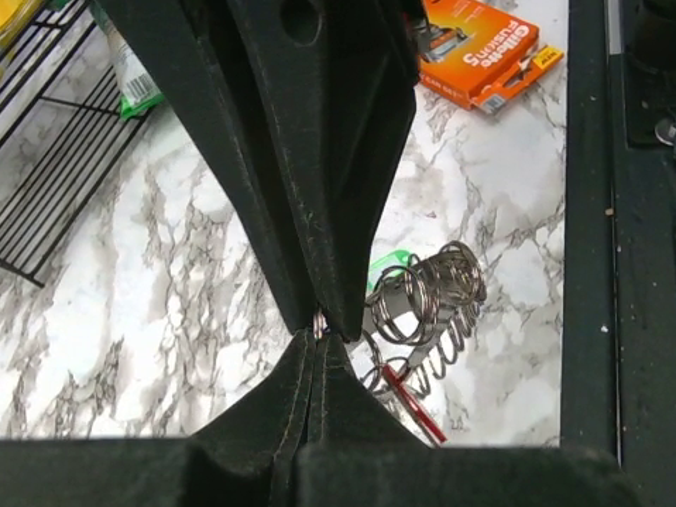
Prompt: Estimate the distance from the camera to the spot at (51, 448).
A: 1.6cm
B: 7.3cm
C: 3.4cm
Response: C

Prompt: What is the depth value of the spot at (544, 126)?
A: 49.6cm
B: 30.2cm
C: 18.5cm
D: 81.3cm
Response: A

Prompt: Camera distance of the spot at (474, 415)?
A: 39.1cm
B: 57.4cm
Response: A

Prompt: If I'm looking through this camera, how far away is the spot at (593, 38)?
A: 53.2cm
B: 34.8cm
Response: A

